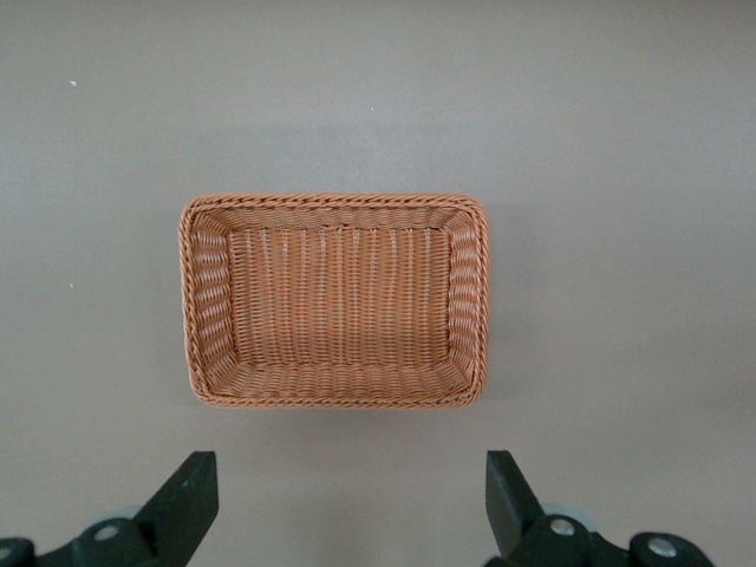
Quick check: the brown basket at x=326, y=300 wider than 10 cm? -> Yes
Next: overall length of the brown basket at x=326, y=300. -> 34.2 cm
Can you tell how far the brown basket at x=326, y=300 is from the camera? -> 57.5 cm
